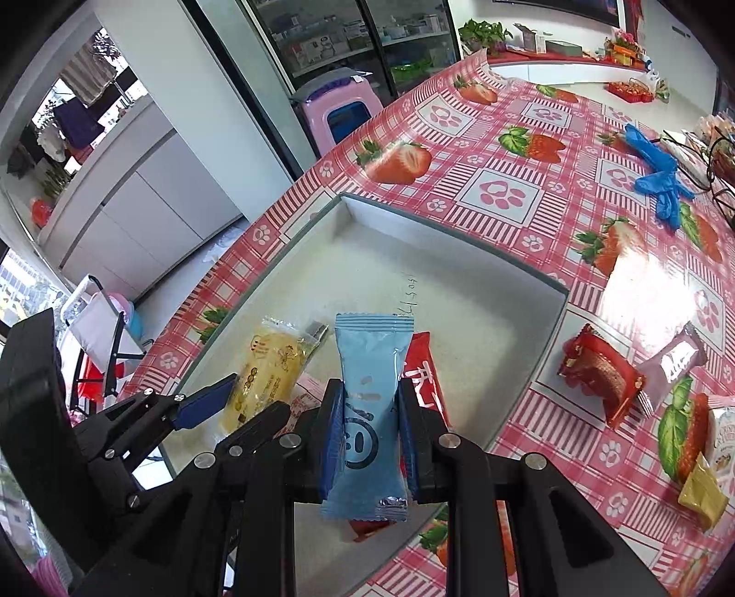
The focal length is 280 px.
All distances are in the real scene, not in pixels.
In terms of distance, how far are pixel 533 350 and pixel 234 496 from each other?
7.05 inches

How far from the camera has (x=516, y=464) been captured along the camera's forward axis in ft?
0.23

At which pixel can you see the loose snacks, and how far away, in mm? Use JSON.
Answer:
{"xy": [602, 371], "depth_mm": 121}

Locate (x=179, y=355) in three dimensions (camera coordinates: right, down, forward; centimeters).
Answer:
(-17.6, 3.8, 21.7)

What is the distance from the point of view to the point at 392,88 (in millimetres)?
1108

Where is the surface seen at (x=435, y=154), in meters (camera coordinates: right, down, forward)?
(0.074, -0.184, 0.283)

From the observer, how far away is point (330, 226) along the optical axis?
24.8cm

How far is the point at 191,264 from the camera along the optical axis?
1.25 metres

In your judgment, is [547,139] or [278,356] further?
[547,139]

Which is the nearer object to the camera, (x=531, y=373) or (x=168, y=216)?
(x=531, y=373)

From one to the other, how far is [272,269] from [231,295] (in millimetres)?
50

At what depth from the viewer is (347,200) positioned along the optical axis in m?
0.24

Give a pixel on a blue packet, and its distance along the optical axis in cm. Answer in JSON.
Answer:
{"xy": [370, 391], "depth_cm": 11.2}

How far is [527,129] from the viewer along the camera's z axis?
0.27 meters

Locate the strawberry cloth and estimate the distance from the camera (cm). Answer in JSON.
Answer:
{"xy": [500, 151], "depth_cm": 26.0}

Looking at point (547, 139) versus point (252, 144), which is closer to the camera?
point (547, 139)

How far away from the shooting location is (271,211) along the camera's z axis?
0.23m

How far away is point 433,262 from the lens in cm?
21.4

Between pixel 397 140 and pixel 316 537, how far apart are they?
1.268 feet

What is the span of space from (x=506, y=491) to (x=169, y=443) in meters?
0.27
